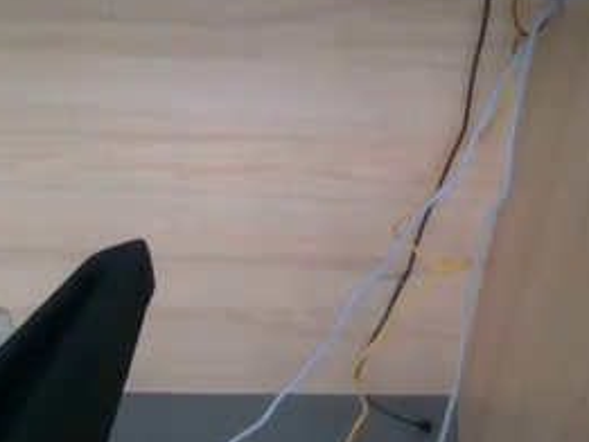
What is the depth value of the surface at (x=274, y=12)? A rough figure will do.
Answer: The picture puts the surface at (x=274, y=12) at a depth of 84 cm.
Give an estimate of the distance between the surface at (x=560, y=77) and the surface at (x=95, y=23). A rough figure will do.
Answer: The segment joining the surface at (x=560, y=77) and the surface at (x=95, y=23) has a length of 49 cm.
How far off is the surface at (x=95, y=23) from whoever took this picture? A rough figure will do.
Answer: In this image, the depth of the surface at (x=95, y=23) is roughly 87 cm.
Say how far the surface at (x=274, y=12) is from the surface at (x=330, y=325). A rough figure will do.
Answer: The surface at (x=330, y=325) lies at a distance from the surface at (x=274, y=12) of about 50 cm.
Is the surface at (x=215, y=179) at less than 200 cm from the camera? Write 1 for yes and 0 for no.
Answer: 1
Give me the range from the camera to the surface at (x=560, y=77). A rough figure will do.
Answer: The distance from the camera to the surface at (x=560, y=77) comes out to 72 cm.
